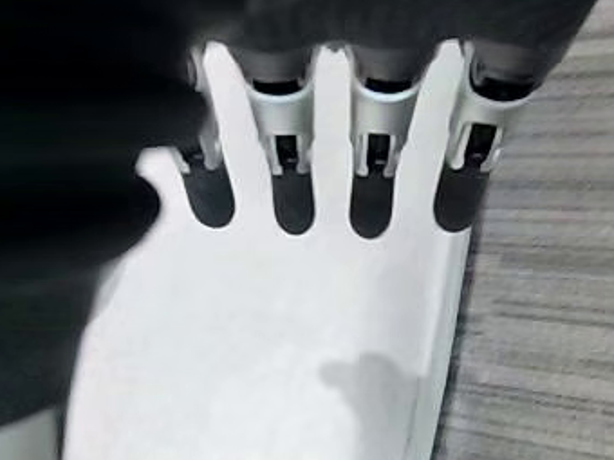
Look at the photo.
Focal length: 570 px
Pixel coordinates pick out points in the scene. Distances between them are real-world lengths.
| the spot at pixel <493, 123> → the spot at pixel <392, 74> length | 26 millimeters |
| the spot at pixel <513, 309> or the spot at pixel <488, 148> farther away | the spot at pixel <513, 309> |
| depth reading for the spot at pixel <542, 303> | 609 millimeters |
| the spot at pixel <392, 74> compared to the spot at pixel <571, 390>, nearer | the spot at pixel <392, 74> |
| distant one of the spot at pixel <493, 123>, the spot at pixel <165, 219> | the spot at pixel <165, 219> |
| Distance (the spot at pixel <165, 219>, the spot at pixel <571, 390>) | 450 millimeters |
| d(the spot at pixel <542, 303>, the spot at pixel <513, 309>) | 30 millimeters |
